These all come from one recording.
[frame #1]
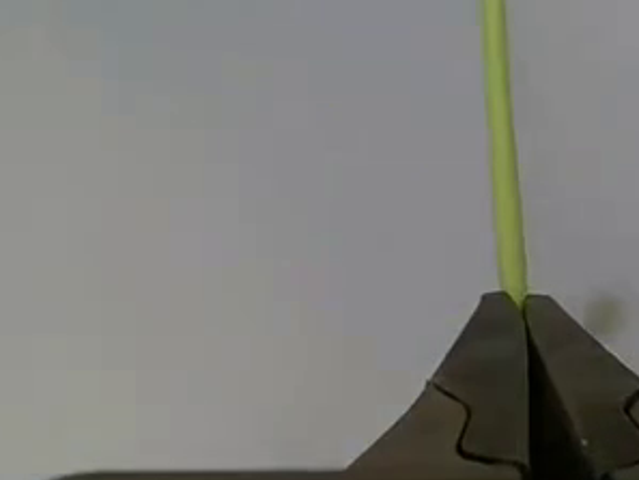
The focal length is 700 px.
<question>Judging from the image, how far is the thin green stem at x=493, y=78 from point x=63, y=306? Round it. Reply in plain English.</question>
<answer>The direct distance between the thin green stem at x=493, y=78 and point x=63, y=306 works out to 15 centimeters.</answer>
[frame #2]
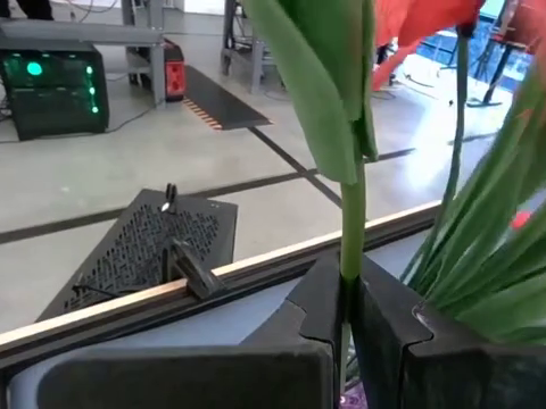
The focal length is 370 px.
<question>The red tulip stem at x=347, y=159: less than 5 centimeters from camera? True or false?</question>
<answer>false</answer>
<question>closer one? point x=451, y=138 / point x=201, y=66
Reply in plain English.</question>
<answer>The nearer to the camera, of point x=451, y=138 and point x=201, y=66, is point x=451, y=138.</answer>
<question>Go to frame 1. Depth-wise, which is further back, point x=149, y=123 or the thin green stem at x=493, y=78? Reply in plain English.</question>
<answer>Of point x=149, y=123 and the thin green stem at x=493, y=78, the one with the larger depth is point x=149, y=123.</answer>
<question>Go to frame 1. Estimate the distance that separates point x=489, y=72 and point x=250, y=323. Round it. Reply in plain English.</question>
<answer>From point x=489, y=72 to point x=250, y=323 it is 9 centimeters.</answer>
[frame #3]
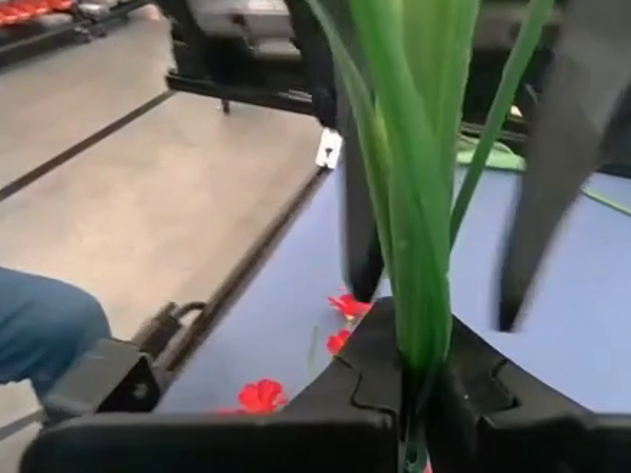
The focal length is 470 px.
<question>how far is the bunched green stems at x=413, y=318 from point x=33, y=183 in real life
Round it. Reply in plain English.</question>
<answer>Point x=33, y=183 and the bunched green stems at x=413, y=318 sit about 225 centimeters from each other.</answer>
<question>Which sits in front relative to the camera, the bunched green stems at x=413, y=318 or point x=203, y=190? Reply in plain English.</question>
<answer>Looking at the bunched green stems at x=413, y=318 and point x=203, y=190, the camera sits closer to the bunched green stems at x=413, y=318.</answer>
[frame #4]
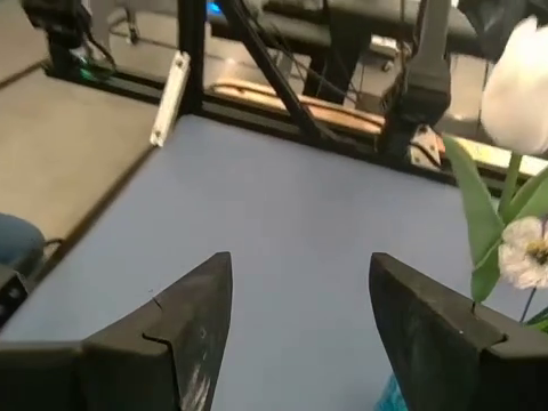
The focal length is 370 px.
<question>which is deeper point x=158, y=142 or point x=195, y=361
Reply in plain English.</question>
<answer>Looking at point x=158, y=142 and point x=195, y=361, the one further back is point x=158, y=142.</answer>
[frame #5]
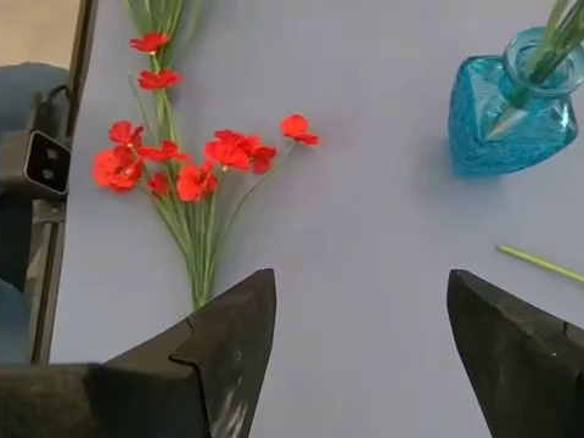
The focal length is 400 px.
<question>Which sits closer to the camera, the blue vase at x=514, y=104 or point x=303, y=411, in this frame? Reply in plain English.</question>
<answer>Comparing the blue vase at x=514, y=104 with point x=303, y=411, the nearer to the camera is the blue vase at x=514, y=104.</answer>
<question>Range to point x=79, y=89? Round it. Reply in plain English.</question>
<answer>The camera sees point x=79, y=89 at a depth of 39 centimeters.</answer>
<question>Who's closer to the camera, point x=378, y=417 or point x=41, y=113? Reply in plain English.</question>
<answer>Of point x=378, y=417 and point x=41, y=113, the lower depth value goes to point x=378, y=417.</answer>
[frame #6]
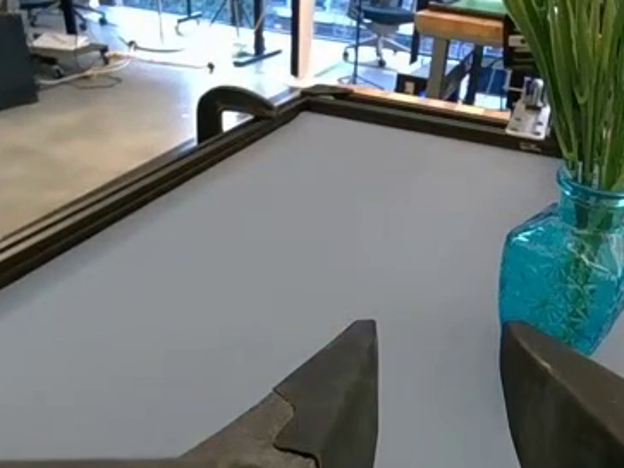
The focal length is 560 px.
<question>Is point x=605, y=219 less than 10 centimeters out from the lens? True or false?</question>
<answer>false</answer>
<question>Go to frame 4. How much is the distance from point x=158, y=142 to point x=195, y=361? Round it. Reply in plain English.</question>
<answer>As the crow flies, point x=158, y=142 to point x=195, y=361 is 54 centimeters.</answer>
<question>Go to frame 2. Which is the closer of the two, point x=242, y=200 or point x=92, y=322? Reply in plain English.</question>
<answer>When point x=242, y=200 and point x=92, y=322 are compared by distance to the camera, the closer is point x=92, y=322.</answer>
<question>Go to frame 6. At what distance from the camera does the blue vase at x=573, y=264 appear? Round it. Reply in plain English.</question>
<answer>The camera is separated from the blue vase at x=573, y=264 by 28 centimeters.</answer>
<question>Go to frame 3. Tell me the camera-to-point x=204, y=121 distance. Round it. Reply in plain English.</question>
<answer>Point x=204, y=121 has a depth from the camera of 243 centimeters.</answer>
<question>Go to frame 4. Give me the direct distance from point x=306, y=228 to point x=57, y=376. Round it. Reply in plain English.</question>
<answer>The vector from point x=306, y=228 to point x=57, y=376 has a length of 46 centimeters.</answer>
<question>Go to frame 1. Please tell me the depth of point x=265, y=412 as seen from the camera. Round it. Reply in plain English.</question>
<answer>The distance from the camera to point x=265, y=412 is 20 centimeters.</answer>
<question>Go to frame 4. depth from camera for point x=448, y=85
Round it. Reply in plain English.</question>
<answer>Measured from the camera, point x=448, y=85 is 53 centimeters away.</answer>
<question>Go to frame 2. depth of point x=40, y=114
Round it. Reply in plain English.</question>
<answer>The distance between the lens and point x=40, y=114 is 240 centimeters.</answer>
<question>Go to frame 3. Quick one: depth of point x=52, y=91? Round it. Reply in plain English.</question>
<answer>Point x=52, y=91 lies at roughly 270 centimeters from the camera.</answer>
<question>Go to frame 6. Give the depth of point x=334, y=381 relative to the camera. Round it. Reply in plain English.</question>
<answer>Relative to the camera, point x=334, y=381 sits at a depth of 8 centimeters.</answer>
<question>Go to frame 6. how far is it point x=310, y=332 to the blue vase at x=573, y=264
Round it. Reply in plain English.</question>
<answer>The distance separating point x=310, y=332 and the blue vase at x=573, y=264 is roughly 17 centimeters.</answer>
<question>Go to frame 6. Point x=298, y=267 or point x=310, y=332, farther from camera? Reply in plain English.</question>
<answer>Seen from the camera, of point x=298, y=267 and point x=310, y=332 the further one is point x=298, y=267.</answer>
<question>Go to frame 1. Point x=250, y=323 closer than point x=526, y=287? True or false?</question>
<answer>false</answer>
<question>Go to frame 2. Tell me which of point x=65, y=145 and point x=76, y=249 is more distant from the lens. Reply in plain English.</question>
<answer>Of the pair point x=65, y=145 and point x=76, y=249, the one farther out is point x=65, y=145.</answer>
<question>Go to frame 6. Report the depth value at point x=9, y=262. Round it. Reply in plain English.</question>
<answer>In camera coordinates, point x=9, y=262 has a depth of 42 centimeters.</answer>
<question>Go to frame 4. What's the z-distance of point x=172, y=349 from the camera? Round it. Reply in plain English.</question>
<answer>From the lens, point x=172, y=349 is about 6 centimeters away.</answer>
